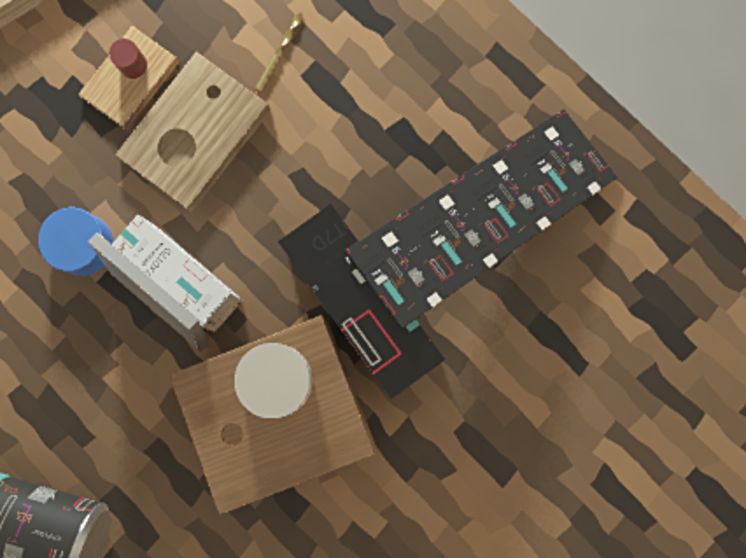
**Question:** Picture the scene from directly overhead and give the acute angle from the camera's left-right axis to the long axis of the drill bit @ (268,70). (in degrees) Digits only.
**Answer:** 62

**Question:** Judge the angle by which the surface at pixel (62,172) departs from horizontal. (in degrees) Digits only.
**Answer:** 0

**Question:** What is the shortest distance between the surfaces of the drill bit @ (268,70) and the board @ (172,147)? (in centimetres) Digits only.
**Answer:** 0.5

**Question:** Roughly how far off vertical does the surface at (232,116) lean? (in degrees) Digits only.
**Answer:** 90

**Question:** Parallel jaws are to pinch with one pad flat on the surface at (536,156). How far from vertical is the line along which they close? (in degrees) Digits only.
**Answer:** 17

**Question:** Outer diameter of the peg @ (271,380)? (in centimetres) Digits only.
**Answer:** 4.9

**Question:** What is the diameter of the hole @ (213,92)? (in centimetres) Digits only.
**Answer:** 1.1

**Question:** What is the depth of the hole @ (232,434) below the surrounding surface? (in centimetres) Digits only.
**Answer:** 0.5

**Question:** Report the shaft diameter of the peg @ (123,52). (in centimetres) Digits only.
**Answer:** 2.2

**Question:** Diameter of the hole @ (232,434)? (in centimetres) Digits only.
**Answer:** 1.5

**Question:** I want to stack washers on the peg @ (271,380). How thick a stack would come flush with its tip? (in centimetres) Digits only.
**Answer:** 2.1

